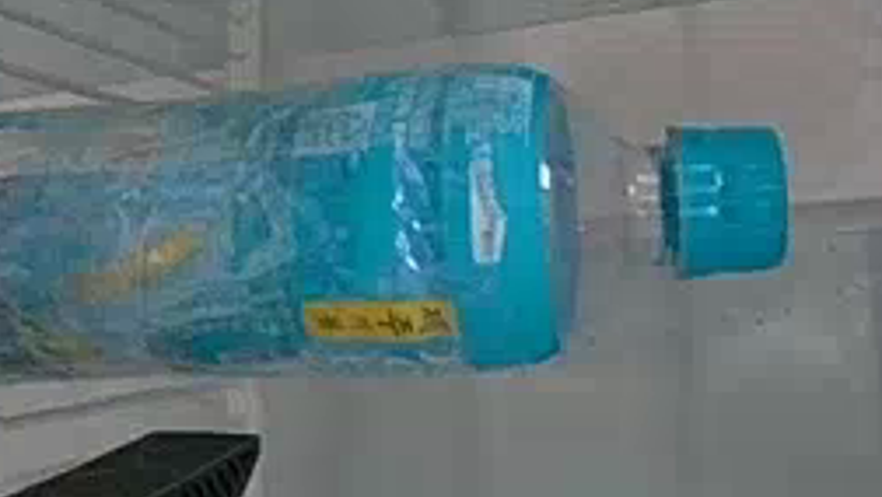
gripper opening for the cap located at (733, 204) (millimeters) = 24
range to the cap located at (733, 204) (millimeters) = 141
